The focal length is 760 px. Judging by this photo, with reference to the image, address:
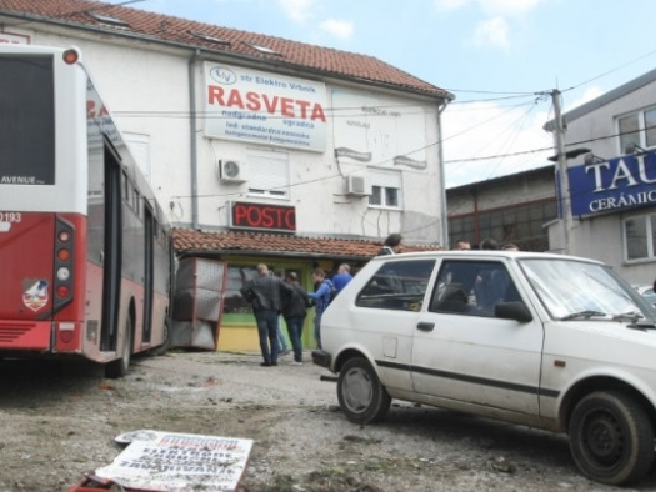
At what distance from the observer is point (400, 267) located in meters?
6.70

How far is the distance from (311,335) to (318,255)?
90.4 inches

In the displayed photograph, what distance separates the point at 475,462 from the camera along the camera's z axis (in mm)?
5427

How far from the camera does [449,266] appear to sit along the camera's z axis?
630 cm

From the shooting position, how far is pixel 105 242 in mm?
7603

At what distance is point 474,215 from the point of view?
35.2 meters

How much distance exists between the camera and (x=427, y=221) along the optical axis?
26523 millimetres

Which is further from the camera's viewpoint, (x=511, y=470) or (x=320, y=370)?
(x=320, y=370)

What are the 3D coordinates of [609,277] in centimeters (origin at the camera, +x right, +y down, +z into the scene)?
(212, 26, 622)

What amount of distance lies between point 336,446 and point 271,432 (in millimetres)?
634

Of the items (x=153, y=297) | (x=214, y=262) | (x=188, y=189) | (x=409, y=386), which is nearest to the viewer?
(x=409, y=386)

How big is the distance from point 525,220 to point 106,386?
1062 inches

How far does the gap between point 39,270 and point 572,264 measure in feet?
13.9

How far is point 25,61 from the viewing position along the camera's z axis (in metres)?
6.43

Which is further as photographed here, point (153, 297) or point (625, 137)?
point (625, 137)

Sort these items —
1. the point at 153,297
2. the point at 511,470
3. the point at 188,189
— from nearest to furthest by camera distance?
the point at 511,470 < the point at 153,297 < the point at 188,189

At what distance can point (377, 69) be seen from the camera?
2861 cm

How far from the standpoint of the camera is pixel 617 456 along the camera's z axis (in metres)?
4.90

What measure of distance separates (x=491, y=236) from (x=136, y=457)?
30.7 metres

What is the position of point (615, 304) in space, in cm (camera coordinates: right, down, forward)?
(201, 43, 577)

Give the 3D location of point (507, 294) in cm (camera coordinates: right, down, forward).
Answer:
(128, 36, 577)

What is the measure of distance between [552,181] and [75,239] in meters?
27.9

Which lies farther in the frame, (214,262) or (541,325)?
(214,262)
